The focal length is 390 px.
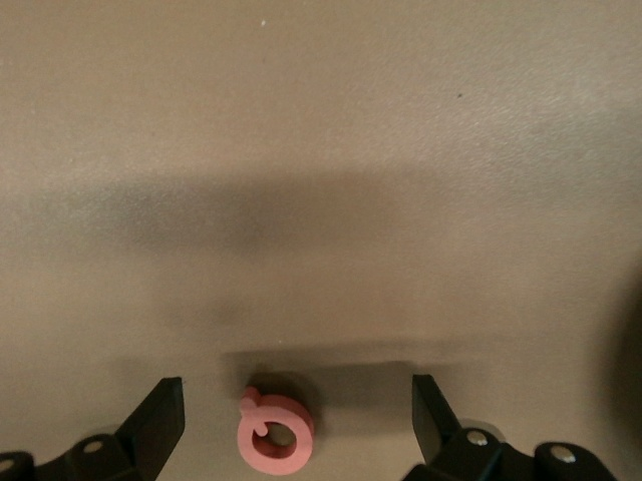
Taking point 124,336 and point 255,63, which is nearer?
point 255,63

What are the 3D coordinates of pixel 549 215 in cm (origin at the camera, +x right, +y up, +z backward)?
(8.3, 1.0, -14.1)

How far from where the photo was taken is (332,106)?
5.60 inches

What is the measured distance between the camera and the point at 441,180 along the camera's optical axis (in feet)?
0.47

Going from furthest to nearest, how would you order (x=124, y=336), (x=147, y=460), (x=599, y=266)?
(x=124, y=336)
(x=599, y=266)
(x=147, y=460)

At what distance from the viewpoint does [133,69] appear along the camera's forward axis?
0.483 ft

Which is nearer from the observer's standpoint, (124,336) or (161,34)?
(161,34)

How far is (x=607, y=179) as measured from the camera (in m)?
0.14

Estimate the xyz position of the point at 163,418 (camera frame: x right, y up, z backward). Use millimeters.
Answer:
(-54, -59, -129)

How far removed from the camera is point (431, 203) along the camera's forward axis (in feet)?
0.47

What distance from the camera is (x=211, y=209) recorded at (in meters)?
0.15

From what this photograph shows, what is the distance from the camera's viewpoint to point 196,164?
15.1cm

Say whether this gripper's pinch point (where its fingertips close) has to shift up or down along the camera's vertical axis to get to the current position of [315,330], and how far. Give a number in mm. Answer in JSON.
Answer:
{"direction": "up", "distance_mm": 24}

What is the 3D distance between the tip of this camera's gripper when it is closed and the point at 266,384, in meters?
0.01

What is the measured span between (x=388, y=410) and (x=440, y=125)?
115 millimetres

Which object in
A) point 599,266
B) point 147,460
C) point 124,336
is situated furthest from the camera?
point 124,336

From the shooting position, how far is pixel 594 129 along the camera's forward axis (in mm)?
135

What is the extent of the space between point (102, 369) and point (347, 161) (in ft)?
0.46

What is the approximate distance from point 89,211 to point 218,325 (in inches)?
2.79

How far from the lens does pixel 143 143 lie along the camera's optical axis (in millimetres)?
152

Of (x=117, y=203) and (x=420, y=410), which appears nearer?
(x=420, y=410)

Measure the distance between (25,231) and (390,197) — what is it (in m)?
0.15

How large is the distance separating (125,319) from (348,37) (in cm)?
14.5

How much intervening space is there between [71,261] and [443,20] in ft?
0.57

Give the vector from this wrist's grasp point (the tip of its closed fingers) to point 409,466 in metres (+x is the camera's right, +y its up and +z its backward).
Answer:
(0.048, -0.036, -0.001)

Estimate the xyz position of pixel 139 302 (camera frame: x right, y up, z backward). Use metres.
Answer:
(-0.078, -0.026, -0.164)

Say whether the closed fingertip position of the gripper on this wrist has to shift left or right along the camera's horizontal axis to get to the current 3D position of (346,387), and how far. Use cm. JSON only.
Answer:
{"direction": "right", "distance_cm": 2.0}
